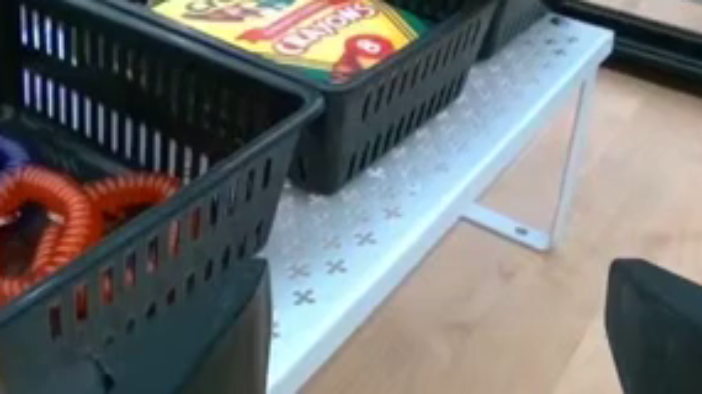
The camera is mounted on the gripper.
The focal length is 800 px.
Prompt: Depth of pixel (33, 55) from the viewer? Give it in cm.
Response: The range from the camera to pixel (33, 55) is 28.4 cm.

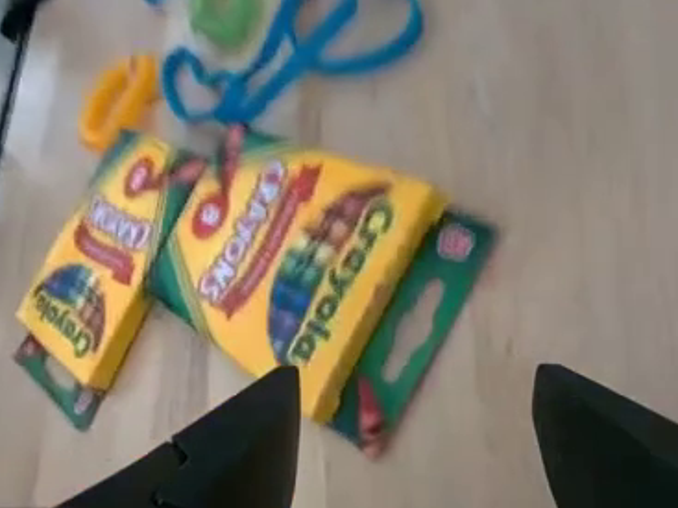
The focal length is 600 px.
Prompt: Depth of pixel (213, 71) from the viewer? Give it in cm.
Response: The range from the camera to pixel (213, 71) is 26.2 cm.

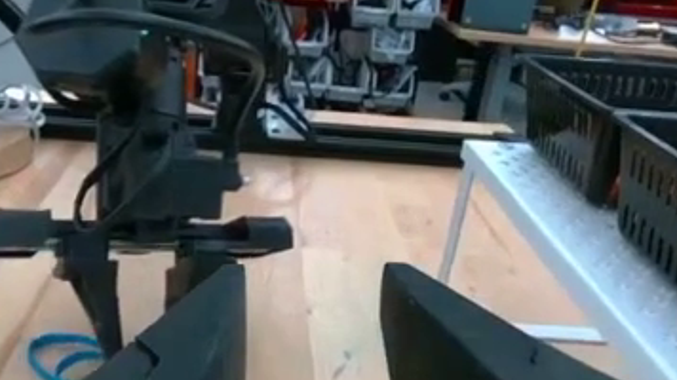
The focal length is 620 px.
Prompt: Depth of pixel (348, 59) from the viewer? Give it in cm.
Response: The range from the camera to pixel (348, 59) is 242.1 cm.

